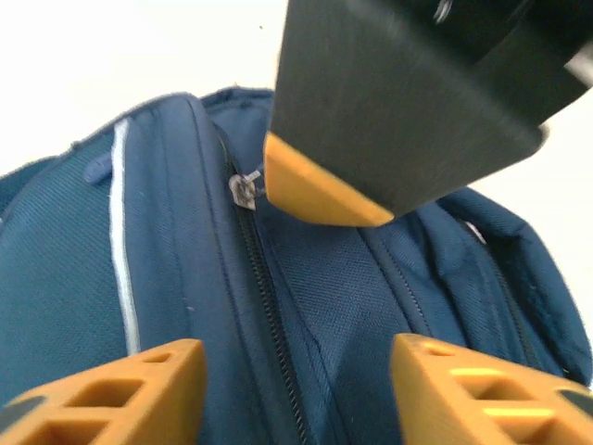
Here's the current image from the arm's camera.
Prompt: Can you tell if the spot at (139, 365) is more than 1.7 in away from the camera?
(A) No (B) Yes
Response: (B) Yes

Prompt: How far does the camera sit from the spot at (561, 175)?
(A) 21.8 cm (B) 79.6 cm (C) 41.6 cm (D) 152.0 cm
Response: (A) 21.8 cm

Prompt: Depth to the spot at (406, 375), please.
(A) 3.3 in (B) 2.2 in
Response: (A) 3.3 in

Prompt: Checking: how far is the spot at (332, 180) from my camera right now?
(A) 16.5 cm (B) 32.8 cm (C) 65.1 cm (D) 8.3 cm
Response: (D) 8.3 cm

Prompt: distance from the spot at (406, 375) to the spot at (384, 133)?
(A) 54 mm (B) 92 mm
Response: (A) 54 mm

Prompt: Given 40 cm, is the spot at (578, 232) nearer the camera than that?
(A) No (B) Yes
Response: (B) Yes

